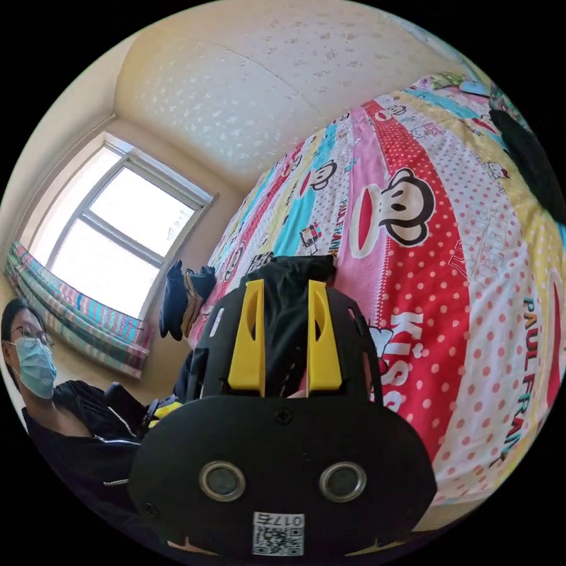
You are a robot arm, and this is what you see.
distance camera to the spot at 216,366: 6.4cm.
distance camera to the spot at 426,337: 11.4cm.
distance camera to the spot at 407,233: 17.8cm.
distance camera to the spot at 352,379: 5.9cm.
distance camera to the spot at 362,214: 27.1cm.
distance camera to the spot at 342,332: 7.8cm.
